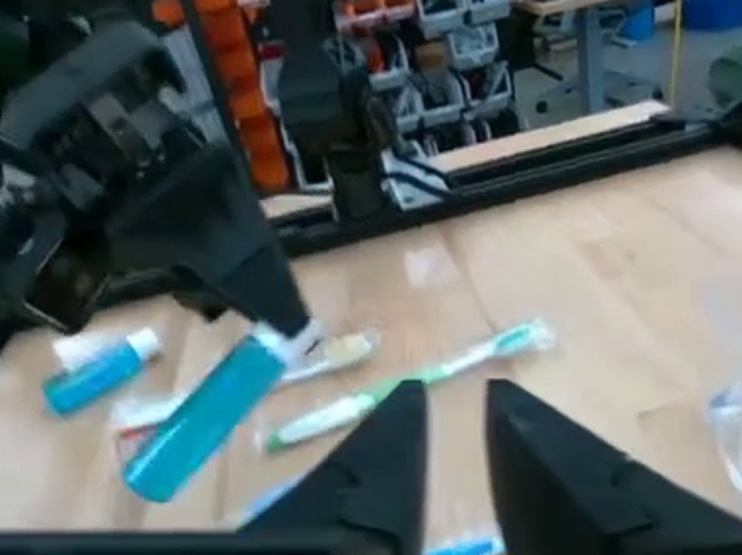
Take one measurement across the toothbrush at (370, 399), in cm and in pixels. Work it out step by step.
True size ≈ 19.9 cm
Endpoints: (266, 441), (547, 330)
Apparent size = √((547 - 266)² + (441 - 330)²) = 302 px
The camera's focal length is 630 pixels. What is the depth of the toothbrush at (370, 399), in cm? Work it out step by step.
Depth = focal length × true size / apparent size = 630 × 19.9 / 302 = 41.5 cm
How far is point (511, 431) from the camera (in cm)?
8.6
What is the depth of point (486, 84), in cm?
220.0
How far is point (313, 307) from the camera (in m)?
0.518
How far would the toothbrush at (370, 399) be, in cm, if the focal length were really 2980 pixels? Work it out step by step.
Depth = focal length × true size / apparent size = 2980 × 19.9 / 302 = 196.4 cm
